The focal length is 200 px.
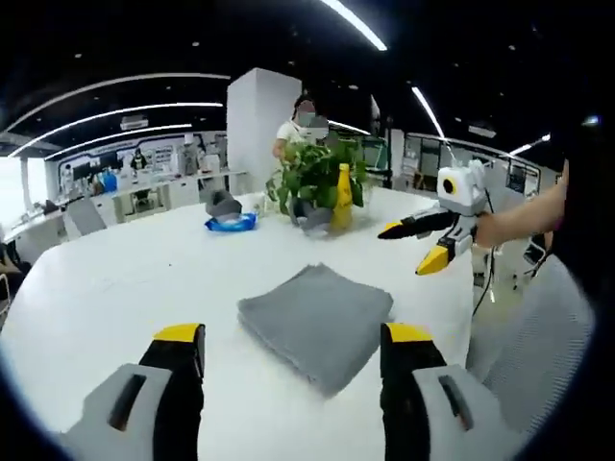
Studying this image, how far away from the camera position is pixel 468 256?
478 mm

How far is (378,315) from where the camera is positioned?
0.887 ft

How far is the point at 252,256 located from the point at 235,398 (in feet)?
1.152

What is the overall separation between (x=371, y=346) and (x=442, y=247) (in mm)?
162

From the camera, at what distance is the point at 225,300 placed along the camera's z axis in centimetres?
33.3

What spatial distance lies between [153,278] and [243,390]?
0.338m

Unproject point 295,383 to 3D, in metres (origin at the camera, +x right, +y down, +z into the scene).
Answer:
(-0.005, 0.176, 0.191)

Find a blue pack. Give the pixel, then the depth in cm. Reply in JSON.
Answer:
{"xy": [232, 222], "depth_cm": 63.8}

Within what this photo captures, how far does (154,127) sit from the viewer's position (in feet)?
13.615

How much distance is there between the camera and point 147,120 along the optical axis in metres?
3.910

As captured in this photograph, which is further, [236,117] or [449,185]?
[236,117]

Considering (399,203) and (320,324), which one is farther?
(399,203)

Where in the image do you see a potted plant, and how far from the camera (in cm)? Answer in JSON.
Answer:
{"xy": [318, 173], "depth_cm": 63.7}

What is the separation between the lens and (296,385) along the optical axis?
0.618ft

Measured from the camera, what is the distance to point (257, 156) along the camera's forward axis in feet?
10.272

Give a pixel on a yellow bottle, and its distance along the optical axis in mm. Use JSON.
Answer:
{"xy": [342, 192], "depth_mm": 630}

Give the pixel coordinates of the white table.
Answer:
[126,279]

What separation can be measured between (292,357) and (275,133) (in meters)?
3.567

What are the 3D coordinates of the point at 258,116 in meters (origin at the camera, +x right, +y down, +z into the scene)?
(-0.685, -1.943, 2.936)

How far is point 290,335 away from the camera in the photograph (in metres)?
0.245

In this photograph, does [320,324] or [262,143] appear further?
[262,143]

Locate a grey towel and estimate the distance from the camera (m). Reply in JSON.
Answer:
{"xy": [316, 323], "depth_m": 0.261}
